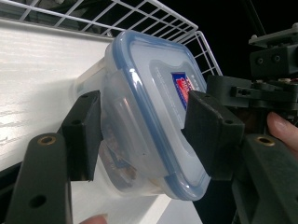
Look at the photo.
> What's the depth to the container at column 147, row 115?
5.5 inches
> Which is closer to the camera if you compare the point at column 296, row 97 and the point at column 230, row 118?
the point at column 230, row 118
> farther from camera: the point at column 207, row 153 or the point at column 51, row 161?
the point at column 207, row 153
> please estimate depth for the point at column 88, row 124
3.3 inches
> Is the point at column 282, row 64 at a shallower depth than the point at column 243, row 141?
no
